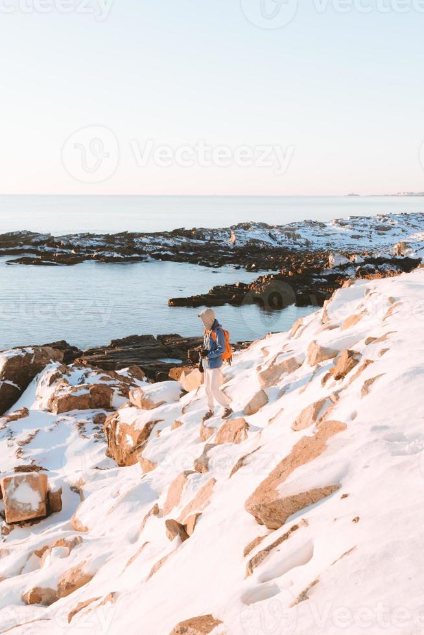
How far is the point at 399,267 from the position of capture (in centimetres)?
5044

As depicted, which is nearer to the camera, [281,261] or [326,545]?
[326,545]

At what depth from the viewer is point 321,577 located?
12.6 ft

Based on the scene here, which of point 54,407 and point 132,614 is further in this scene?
point 54,407

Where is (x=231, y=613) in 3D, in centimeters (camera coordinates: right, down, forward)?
(15, 229, 397)

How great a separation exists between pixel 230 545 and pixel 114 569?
7.16ft

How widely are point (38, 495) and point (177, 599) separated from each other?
5.98 m

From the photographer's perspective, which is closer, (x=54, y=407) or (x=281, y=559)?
(x=281, y=559)

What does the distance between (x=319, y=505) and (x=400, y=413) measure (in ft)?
5.45

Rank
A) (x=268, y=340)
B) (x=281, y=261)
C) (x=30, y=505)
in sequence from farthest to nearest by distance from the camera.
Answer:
(x=281, y=261) > (x=268, y=340) > (x=30, y=505)

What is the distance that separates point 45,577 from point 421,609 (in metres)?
5.51

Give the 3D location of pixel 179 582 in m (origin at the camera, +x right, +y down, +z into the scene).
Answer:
(-0.32, 2.60, 5.04)

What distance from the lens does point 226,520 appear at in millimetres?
5773

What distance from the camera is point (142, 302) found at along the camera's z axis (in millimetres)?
43094

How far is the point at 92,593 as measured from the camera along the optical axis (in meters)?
6.30

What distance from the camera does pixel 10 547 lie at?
8578 millimetres

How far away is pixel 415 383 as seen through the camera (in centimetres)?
639

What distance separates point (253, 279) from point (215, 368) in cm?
4406

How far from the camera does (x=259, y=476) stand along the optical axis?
6.38m

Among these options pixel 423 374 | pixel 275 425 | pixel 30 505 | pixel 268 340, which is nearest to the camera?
pixel 423 374

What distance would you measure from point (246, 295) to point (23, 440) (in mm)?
31705

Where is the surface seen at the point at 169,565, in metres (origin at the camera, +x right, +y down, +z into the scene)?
(-0.46, 2.68, 5.53)

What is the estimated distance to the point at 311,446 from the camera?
6.00 metres
